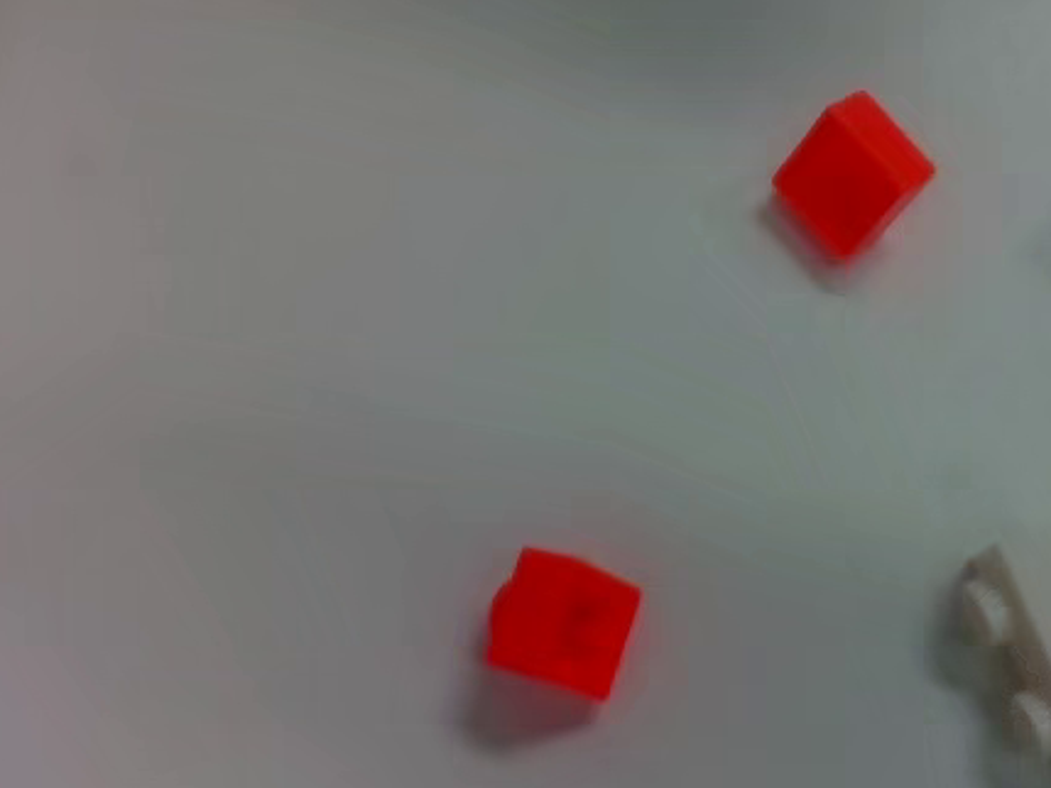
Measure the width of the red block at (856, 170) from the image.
Side to side, the width of the red block at (856, 170) is about 0.018 meters.

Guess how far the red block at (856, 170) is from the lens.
Seen from the camera, the red block at (856, 170) lies at a depth of 0.199 meters.

